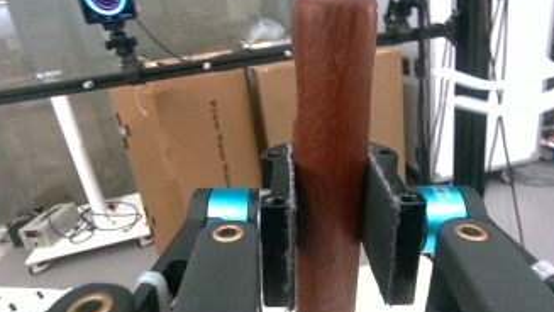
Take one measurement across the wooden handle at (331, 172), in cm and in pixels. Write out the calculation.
Physical size ≈ 1.7 cm
Edge pixels: (297, 172), (363, 172)
Size in pixels = 363 - 297 = 66 px
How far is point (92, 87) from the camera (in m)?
1.055
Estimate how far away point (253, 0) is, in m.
2.383
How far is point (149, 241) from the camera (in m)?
2.083
